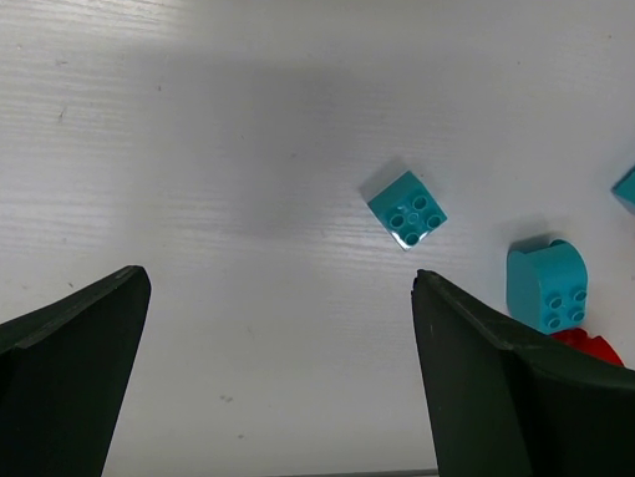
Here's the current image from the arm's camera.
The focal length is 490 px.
(1) Tell me the distance from the camera to the point at (603, 171). No need to be exact.
Solution: Approximately 0.32 m.
(2) Estimate the camera's range to the point at (431, 244). No need to be exact.
Solution: Approximately 0.31 m.
(3) How far is the point at (631, 240) from where the picture was taken? No need to be exact.
Solution: Approximately 0.35 m.
(4) Check which of the point at (631, 354) and the point at (159, 389) is farther from the camera.
Solution: The point at (631, 354).
(5) What's the camera-distance offset of the point at (630, 363) beyond the point at (548, 414)? No need to be exact.
Solution: Approximately 0.34 m.
(6) I want to know how far the point at (431, 244) is from the point at (603, 171). No need to be exact.
Solution: Approximately 0.12 m.
